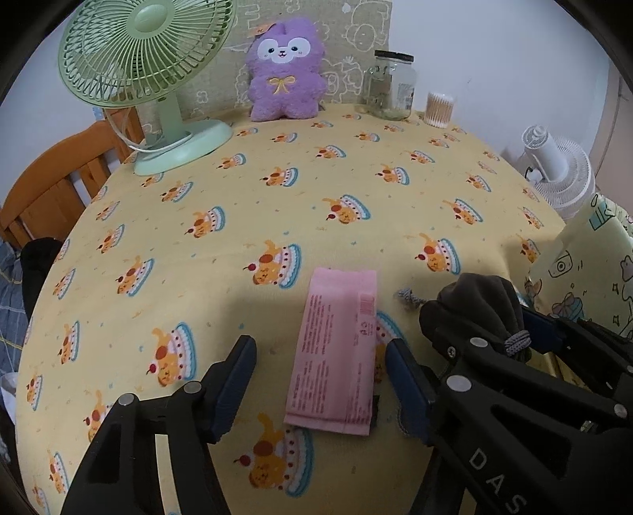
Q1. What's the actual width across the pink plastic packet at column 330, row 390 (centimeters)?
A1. 4 cm.

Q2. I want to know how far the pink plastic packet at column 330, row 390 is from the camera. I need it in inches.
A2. 4 in.

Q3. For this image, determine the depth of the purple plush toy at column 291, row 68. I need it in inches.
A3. 11 in.

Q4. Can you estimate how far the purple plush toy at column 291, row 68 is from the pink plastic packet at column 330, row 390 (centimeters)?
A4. 44 cm.

